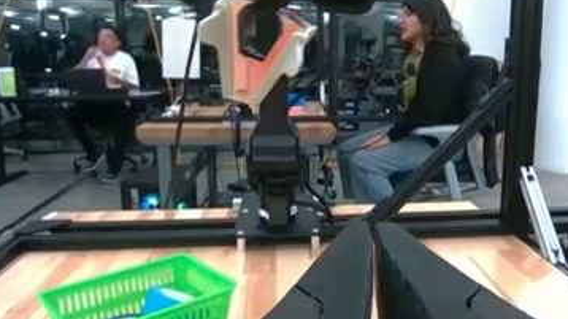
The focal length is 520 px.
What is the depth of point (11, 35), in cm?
465.6
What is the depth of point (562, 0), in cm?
427.3
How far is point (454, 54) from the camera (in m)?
2.411
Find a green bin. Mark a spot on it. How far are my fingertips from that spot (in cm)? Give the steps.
Where the fingertips would meet: at (374, 244), depth ≈ 11.0 cm
Green bin: at (107, 297), depth ≈ 51.0 cm
Ahead = object depth - fingertip depth = 51.0 - 11.0 = 40.0 cm
Right of the fingertips ≈ -22.9 cm
Down from the fingertips ≈ 12.4 cm
Total distance = √(ahead² + right² + down²) = √(40.0² + (-22.9)² + 12.4²) = 47.7 cm
